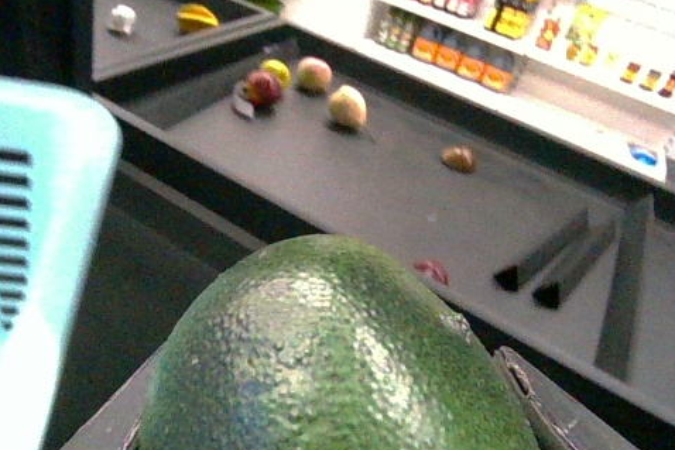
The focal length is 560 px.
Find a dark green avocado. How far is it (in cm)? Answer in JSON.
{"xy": [335, 388], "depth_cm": 6.3}
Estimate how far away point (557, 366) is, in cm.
72.0
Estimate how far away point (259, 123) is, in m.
1.183
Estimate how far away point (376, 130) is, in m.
1.277
